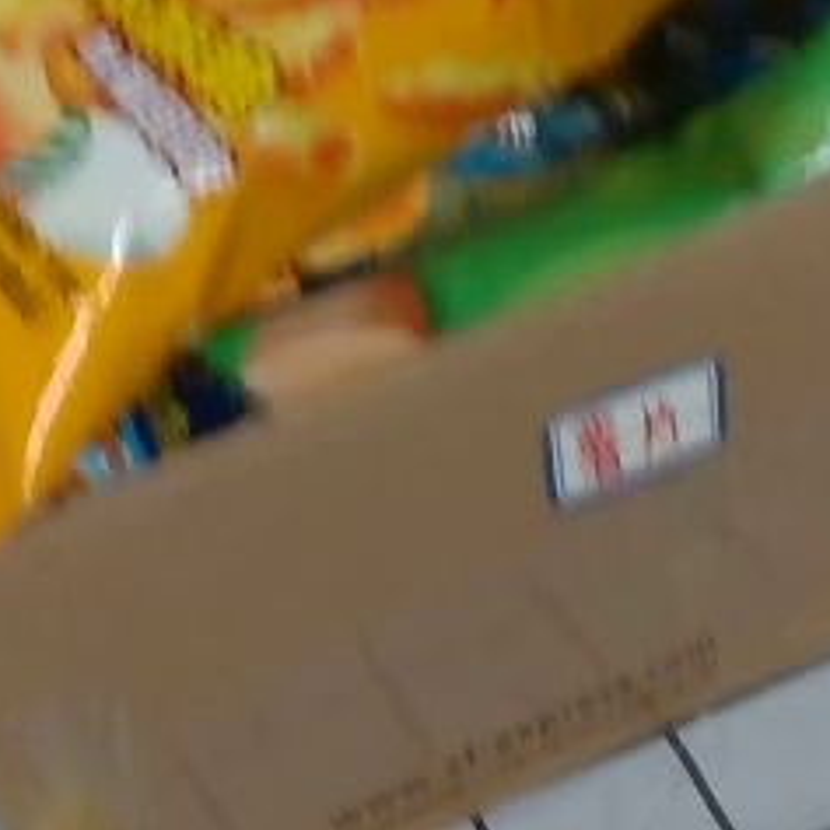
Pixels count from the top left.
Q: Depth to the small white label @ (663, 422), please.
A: 0.405m.
